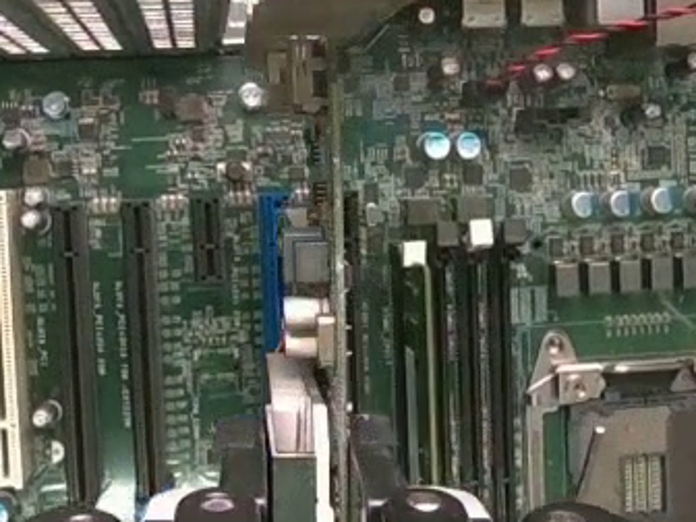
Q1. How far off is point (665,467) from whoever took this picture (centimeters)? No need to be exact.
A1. 27 centimeters

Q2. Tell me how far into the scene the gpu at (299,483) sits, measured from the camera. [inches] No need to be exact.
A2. 5 inches

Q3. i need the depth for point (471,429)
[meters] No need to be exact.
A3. 0.26 meters

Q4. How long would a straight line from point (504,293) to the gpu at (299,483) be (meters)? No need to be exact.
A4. 0.14 meters

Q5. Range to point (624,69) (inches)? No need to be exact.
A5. 10 inches

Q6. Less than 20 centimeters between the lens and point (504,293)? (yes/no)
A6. no

